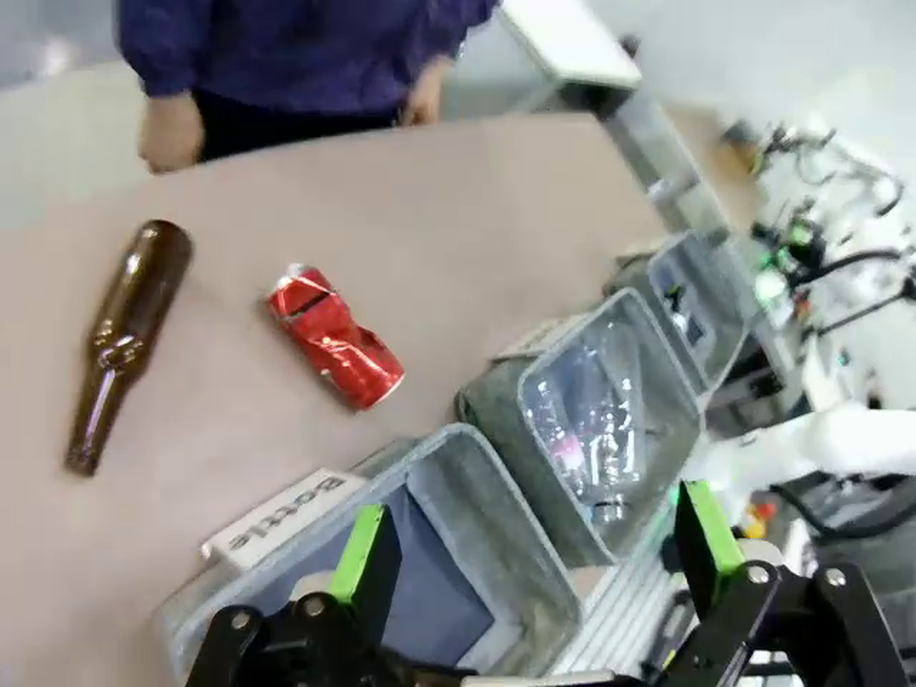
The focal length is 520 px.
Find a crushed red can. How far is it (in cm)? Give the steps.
Pixel: (345, 351)
Endpoints: (280, 278), (386, 397)
Span in pixels = √((386 − 280)² + (397 − 278)²) = 159 px
Real span ≈ 13.1 cm
Depth = focal length × real span / span in pixels = 520 × 13.1 / 159 = 42.8 cm
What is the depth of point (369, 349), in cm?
42.4
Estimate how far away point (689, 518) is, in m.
0.124
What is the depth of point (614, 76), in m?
1.261
